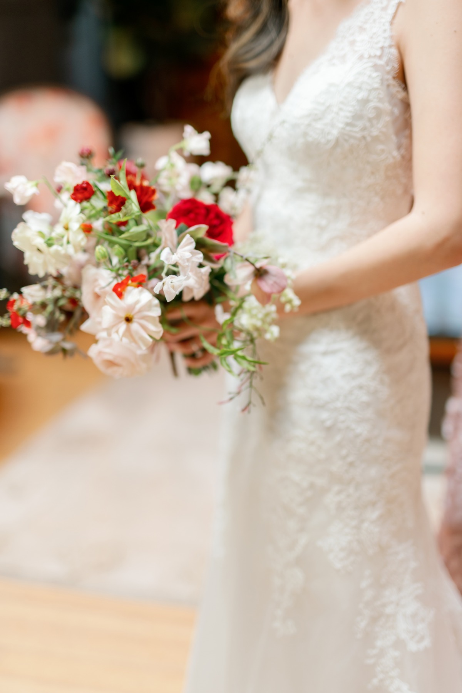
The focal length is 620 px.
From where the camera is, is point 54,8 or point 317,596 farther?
point 54,8

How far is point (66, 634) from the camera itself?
1.78 metres

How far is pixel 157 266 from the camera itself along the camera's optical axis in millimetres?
863

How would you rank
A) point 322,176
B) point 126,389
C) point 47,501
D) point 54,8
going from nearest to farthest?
point 322,176 → point 47,501 → point 126,389 → point 54,8

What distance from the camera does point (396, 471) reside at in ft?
3.33

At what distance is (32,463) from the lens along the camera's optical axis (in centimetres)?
279

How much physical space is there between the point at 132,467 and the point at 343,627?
6.15 ft

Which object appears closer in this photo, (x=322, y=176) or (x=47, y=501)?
(x=322, y=176)

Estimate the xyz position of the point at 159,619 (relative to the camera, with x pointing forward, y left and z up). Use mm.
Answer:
(1851, 215, -818)

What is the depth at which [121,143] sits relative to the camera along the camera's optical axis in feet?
16.7

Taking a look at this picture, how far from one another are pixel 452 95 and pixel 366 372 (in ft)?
1.39

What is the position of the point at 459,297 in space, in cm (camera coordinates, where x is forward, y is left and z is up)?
(365, -135, 29)

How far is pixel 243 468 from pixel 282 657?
1.09 ft

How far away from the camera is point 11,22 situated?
4328mm

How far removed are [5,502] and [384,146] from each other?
6.94ft

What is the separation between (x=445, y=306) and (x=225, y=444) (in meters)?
2.79

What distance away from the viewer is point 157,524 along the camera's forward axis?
7.64ft

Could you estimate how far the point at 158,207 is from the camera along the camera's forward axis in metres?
1.03

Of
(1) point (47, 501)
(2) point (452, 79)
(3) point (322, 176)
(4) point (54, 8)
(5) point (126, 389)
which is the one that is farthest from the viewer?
(4) point (54, 8)

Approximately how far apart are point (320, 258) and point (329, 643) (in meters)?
0.64

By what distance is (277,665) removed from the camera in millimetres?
1083

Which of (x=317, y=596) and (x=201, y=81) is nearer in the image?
(x=317, y=596)

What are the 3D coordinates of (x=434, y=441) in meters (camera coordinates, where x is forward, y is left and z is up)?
(3.21, -1.06, -0.49)
